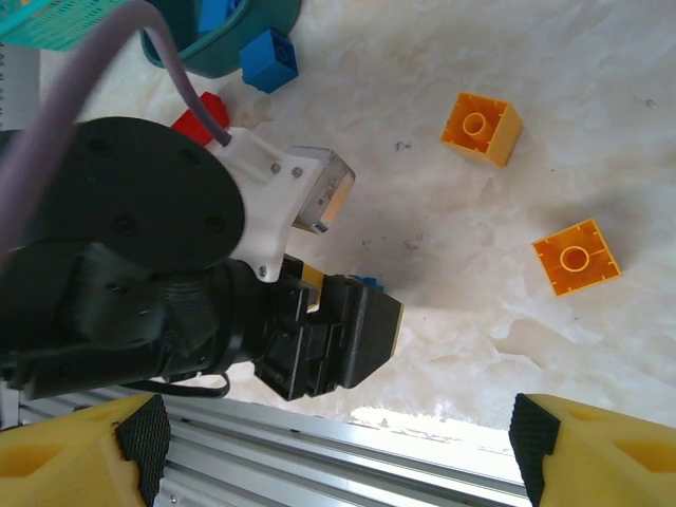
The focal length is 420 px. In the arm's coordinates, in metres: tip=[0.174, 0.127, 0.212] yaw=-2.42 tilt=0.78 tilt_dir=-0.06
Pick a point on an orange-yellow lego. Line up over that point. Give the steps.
Orange-yellow lego: at (576, 258)
Spot straight below the gripper: (525, 332)
Gap right in the image ≈ 0.033 m
Gap up in the image ≈ 0.043 m
Image right, in the arm's axes = (cos(yaw), sin(yaw)) = (cos(-2.42), sin(-2.42)) = (-0.751, -0.661)
Image up, in the arm's axes = (-sin(yaw), cos(yaw)) = (0.661, -0.751)
Move = gap right · image right + gap up · image up = 0.033 · (-0.751, -0.661) + 0.043 · (0.661, -0.751) = (0.004, -0.054) m
Target = tip + move = (0.174, 0.127) + (0.004, -0.054) = (0.178, 0.073) m
Length of the move = √(0.004² + (-0.054)²) = 0.054 m
Already lined up (within 0.02 m)? 0.054 ≥ 0.02, so no
